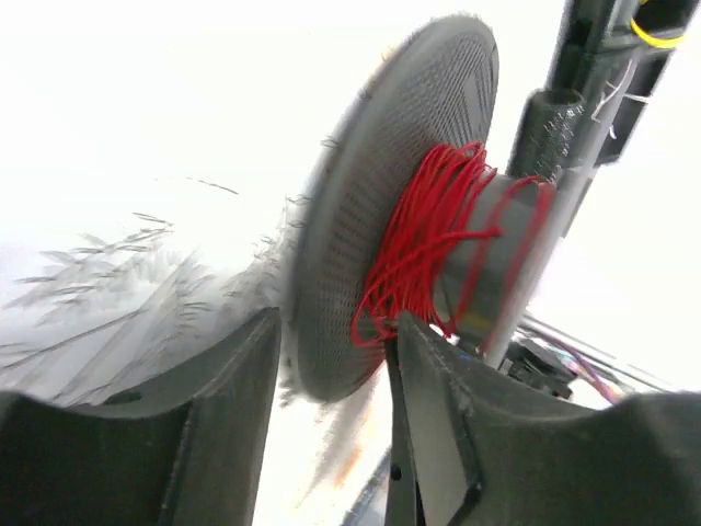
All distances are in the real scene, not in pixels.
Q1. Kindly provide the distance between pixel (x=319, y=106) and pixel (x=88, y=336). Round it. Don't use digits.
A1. eight centimetres

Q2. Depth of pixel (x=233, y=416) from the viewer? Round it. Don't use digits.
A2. nine centimetres

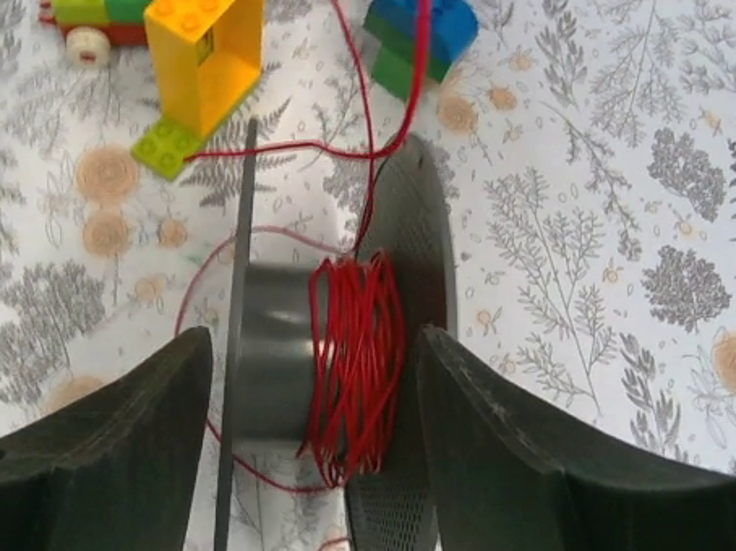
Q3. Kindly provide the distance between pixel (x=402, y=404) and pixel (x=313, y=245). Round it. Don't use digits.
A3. eighteen centimetres

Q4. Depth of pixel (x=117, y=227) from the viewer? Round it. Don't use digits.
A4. thirty-eight centimetres

